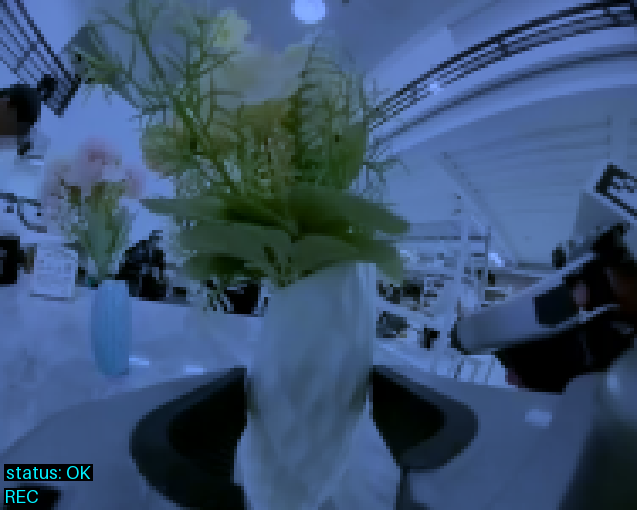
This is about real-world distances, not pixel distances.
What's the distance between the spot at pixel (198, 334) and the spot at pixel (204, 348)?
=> My estimate is 0.06 m.
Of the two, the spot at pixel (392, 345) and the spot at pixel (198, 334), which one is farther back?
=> The spot at pixel (392, 345) is farther.
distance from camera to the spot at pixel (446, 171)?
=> It's roughly 2.01 m from the lens.
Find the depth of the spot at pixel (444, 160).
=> Depth: 1.99 m.
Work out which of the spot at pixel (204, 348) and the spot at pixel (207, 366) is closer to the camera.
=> The spot at pixel (207, 366), I think.
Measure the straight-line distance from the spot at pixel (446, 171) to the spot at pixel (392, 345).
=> Roughly 2.09 m in a straight line.
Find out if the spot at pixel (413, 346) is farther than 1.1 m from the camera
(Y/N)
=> Y
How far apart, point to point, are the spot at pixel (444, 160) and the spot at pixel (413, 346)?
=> Looks like 2.20 m.
